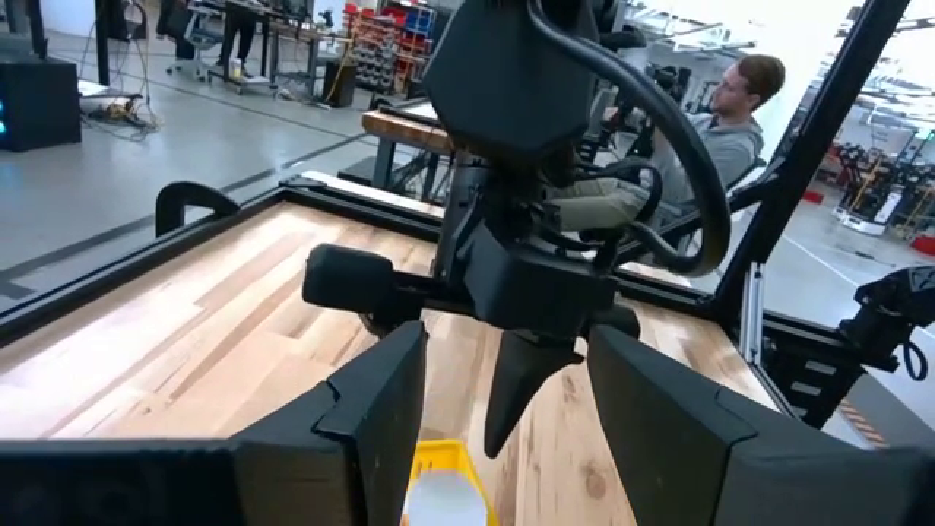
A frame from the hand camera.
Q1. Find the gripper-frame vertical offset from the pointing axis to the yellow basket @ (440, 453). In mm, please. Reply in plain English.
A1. It's 166 millimeters down in the gripper's frame.

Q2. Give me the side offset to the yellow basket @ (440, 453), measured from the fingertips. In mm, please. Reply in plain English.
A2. 30 millimeters to the left.

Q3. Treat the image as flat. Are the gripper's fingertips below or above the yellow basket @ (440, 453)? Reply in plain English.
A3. The gripper's fingertips appear above the yellow basket @ (440, 453) in the image.

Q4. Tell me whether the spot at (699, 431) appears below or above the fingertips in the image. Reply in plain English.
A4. In the image, the spot at (699, 431) is below the fingertips.

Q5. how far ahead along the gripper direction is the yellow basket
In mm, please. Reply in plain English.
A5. Estimated 154 millimeters.

